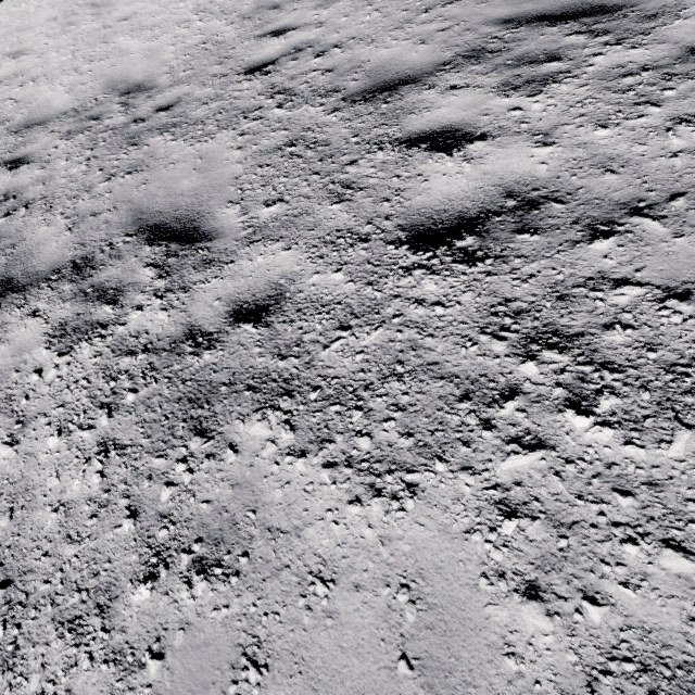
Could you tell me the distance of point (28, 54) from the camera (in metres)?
6.70

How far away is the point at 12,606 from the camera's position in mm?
1707

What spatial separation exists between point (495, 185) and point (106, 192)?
3886mm

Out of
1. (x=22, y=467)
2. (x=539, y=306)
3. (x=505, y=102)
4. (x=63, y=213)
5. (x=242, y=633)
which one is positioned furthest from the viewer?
(x=63, y=213)

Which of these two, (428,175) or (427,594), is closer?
(427,594)

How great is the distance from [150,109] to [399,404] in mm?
5477

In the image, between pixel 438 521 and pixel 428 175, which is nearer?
pixel 438 521

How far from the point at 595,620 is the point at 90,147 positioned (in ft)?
21.0

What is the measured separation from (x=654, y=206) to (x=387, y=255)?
150 centimetres

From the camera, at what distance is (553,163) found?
233 centimetres

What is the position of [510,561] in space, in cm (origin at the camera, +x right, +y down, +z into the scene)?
(61, 80, 129)

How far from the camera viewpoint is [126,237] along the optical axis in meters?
3.18

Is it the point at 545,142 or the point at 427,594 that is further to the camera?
the point at 545,142

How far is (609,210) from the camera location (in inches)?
79.1

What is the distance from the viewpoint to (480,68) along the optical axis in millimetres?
3145

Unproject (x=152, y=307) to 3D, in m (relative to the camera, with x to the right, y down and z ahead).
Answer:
(-1.46, -0.30, 2.61)

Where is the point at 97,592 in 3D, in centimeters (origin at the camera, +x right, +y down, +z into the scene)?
(-118, 115, 164)

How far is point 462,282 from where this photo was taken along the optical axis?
80.4 inches

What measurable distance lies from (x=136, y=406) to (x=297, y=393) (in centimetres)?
108

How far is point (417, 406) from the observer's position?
1.71 metres

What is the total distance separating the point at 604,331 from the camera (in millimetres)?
1651

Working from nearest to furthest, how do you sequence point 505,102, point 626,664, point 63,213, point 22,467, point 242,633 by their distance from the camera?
point 626,664, point 242,633, point 22,467, point 505,102, point 63,213

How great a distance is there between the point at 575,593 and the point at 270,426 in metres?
1.44
